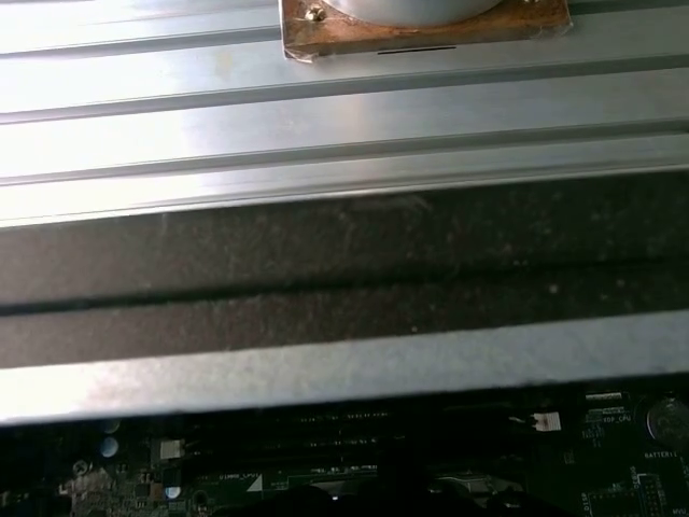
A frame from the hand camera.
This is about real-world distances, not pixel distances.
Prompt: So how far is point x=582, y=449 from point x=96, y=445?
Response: 202 millimeters

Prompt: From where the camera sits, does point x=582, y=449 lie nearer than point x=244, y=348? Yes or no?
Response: No

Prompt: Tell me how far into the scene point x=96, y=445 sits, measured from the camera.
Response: 179 millimeters

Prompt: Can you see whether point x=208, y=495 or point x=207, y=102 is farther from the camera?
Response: Point x=207, y=102

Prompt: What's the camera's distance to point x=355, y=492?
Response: 171 millimeters

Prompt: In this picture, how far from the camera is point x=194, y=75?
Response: 241 millimeters

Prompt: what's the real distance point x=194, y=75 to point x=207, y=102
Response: 19 millimeters

